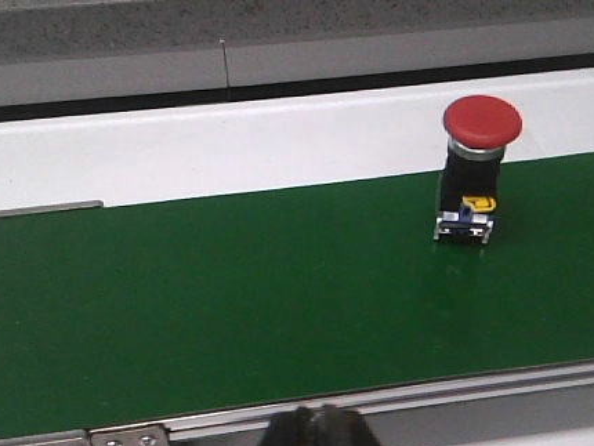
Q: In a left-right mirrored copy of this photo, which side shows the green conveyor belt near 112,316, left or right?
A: right
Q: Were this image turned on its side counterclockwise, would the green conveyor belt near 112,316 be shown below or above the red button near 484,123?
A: below
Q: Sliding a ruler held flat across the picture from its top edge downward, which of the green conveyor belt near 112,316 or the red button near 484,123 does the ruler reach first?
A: the red button
